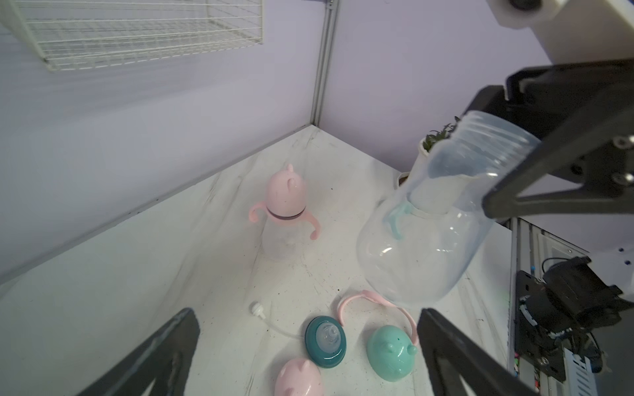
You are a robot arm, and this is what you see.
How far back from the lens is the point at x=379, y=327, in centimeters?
about 36.2 centimeters
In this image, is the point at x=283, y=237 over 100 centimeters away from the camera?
no
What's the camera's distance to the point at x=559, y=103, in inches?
about 5.7 inches
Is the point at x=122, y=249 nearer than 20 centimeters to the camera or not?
no
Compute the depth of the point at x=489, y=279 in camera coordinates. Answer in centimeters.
about 49.6 centimeters
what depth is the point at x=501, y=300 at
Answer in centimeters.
about 46.4 centimeters
